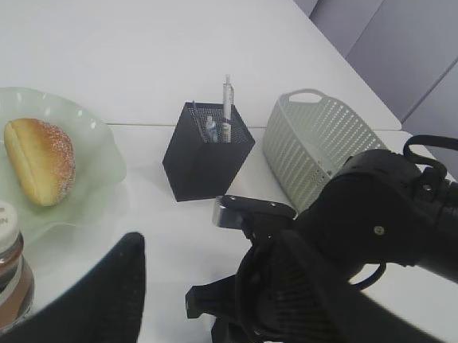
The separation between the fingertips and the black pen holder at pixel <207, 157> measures 33 centimeters.
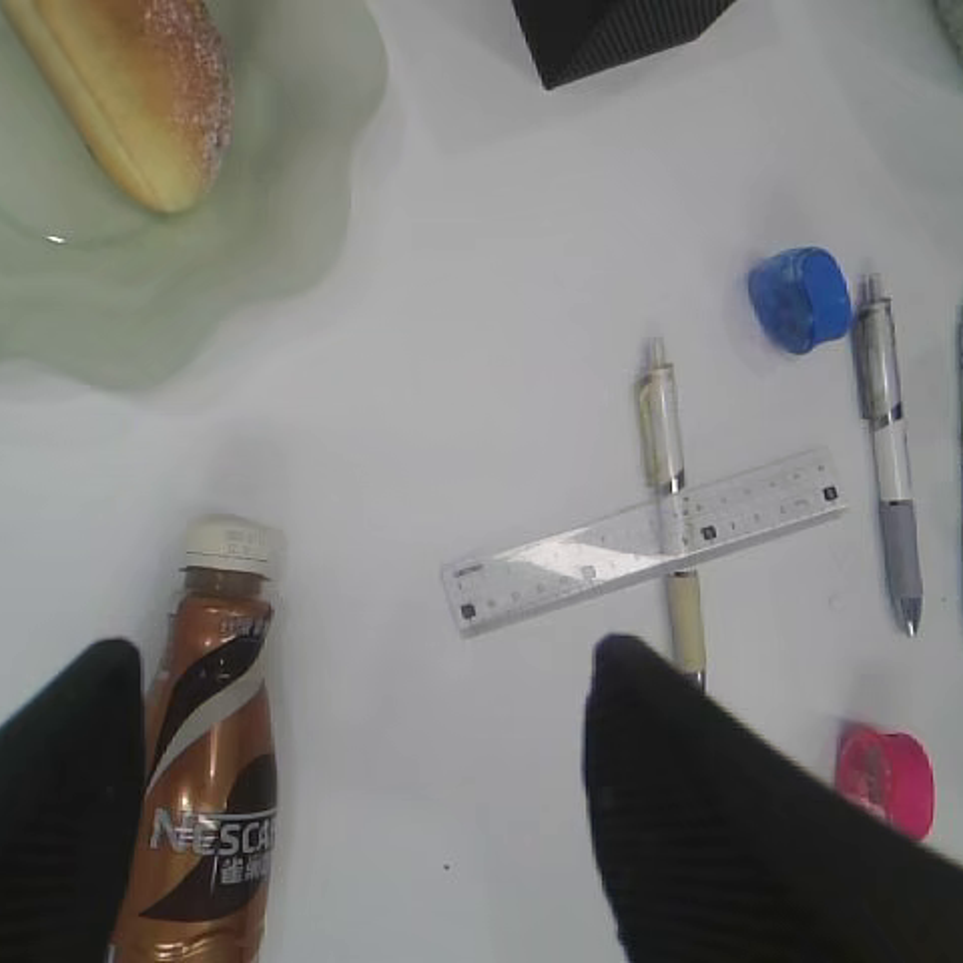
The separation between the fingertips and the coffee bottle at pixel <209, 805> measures 22 centimeters.
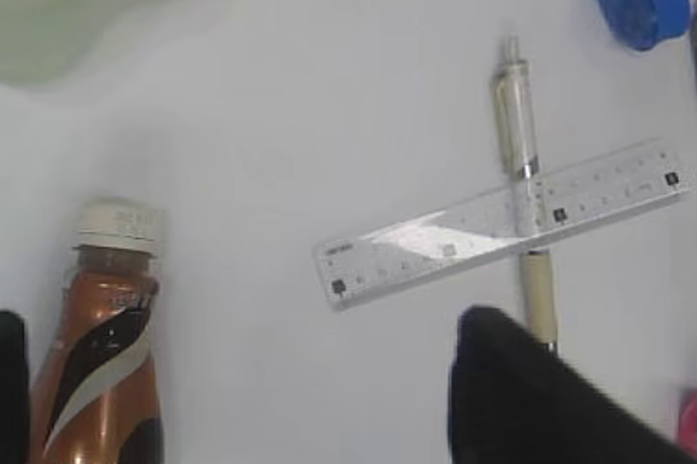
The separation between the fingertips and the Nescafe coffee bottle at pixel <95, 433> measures 22 centimeters.
